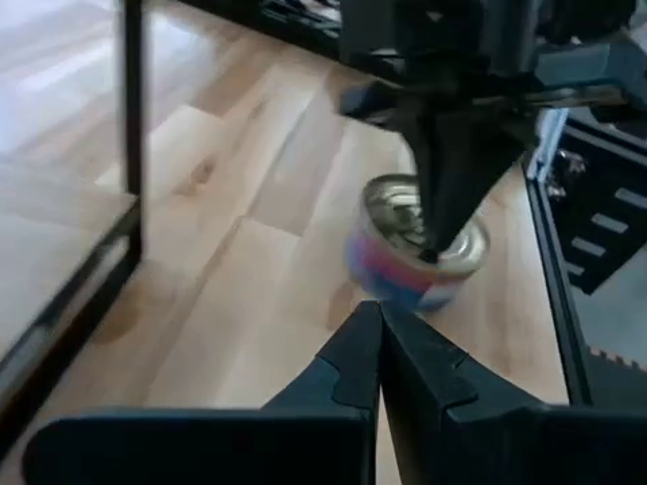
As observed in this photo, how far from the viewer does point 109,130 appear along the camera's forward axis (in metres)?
0.32

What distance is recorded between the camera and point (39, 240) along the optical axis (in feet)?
0.59

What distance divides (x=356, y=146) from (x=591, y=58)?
23.8 centimetres

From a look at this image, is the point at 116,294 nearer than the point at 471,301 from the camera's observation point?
Yes

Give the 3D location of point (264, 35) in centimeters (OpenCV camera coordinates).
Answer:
(-6.9, -24.4, 51.8)

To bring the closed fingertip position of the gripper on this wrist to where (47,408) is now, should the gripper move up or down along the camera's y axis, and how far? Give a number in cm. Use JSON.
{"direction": "down", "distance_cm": 4.7}

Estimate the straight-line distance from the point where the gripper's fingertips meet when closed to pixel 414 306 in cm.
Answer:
15.5

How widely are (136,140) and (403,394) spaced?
164 millimetres

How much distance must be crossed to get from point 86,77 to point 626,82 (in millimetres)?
369

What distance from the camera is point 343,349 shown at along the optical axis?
7.6cm

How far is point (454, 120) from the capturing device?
0.22 m

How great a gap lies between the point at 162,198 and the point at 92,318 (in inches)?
3.73

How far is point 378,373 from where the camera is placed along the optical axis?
6.9 centimetres

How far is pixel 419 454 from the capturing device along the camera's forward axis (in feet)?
0.23

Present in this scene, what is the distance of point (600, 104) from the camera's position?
18.2 cm

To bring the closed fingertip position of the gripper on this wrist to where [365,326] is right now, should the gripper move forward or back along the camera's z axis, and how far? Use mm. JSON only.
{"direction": "back", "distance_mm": 22}

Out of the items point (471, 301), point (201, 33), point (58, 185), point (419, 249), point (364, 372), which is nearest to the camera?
point (364, 372)

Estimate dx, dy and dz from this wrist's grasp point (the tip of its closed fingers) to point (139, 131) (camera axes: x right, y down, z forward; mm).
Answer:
(-93, -67, 79)

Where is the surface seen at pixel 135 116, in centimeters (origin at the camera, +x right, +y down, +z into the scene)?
(-7.7, -5.2, 18.2)

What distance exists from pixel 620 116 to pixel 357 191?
0.18 m

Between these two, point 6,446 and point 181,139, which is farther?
point 181,139

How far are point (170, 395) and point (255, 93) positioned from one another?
299mm

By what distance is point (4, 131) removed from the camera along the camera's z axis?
0.29m

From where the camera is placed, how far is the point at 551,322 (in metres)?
0.29

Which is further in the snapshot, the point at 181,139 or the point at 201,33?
the point at 201,33

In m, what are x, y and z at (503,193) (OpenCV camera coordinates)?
(0.169, -0.046, 0.401)

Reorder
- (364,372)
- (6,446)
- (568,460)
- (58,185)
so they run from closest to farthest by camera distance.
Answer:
(568,460) < (364,372) < (6,446) < (58,185)
